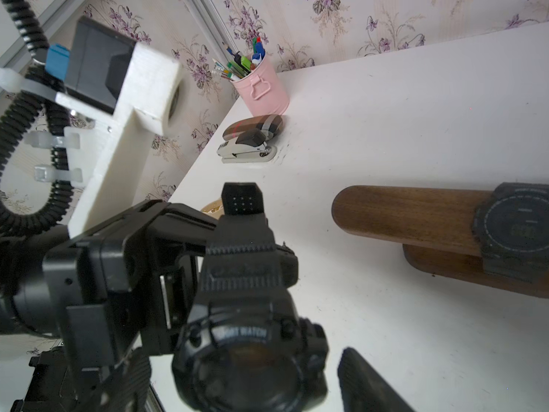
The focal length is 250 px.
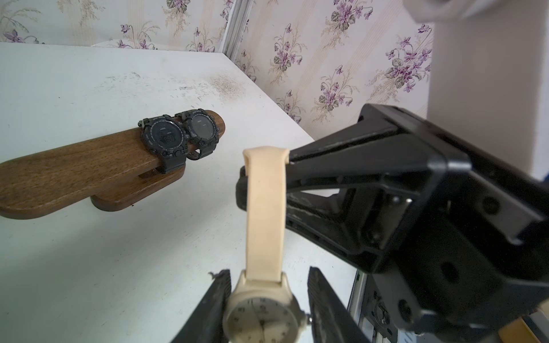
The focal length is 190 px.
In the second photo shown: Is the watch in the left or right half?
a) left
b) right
a)
